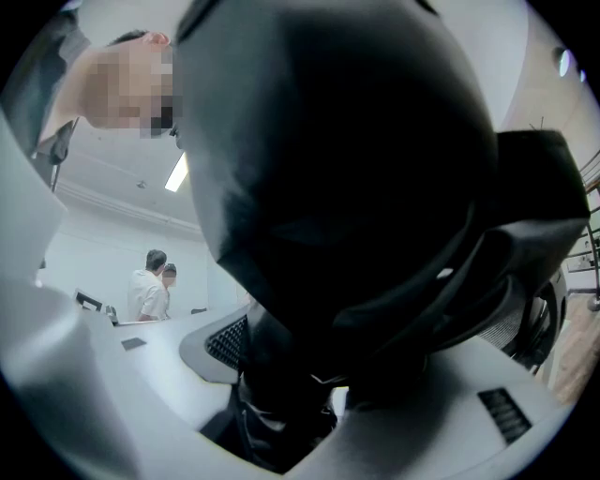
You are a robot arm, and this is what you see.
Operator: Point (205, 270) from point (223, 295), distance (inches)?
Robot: 32.7 inches or so.
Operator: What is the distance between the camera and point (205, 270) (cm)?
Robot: About 239.0 centimeters.
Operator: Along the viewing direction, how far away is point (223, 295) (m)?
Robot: About 1.929 meters.
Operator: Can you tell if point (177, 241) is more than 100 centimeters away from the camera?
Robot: yes
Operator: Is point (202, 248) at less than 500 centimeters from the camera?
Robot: yes
